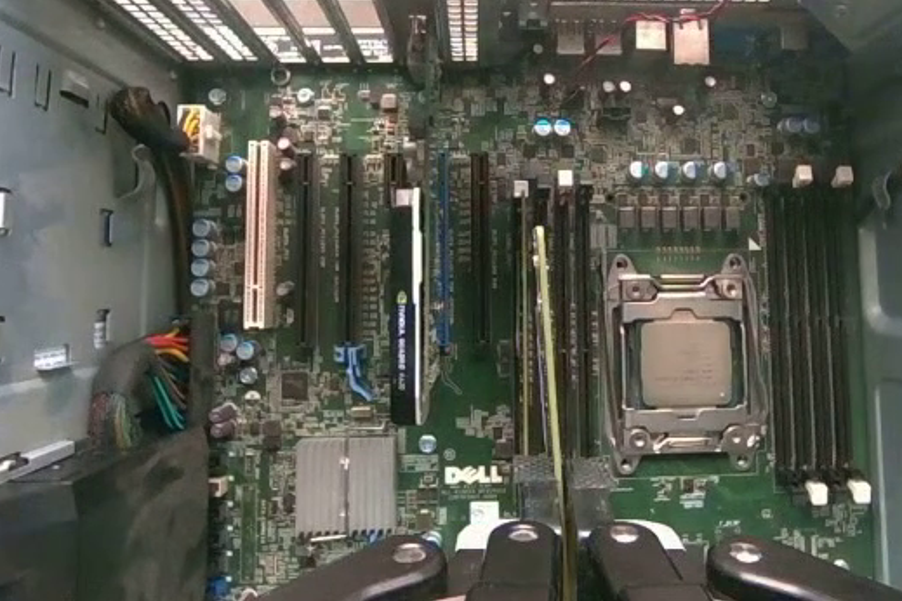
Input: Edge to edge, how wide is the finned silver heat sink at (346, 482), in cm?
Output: The finned silver heat sink at (346, 482): about 4.5 cm.
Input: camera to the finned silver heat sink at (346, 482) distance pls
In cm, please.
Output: Roughly 30.8 cm from the viewpoint.
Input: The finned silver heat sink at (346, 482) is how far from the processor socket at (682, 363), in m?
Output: Best guess: 0.163 m.
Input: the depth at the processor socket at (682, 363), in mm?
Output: Approximately 323 mm.
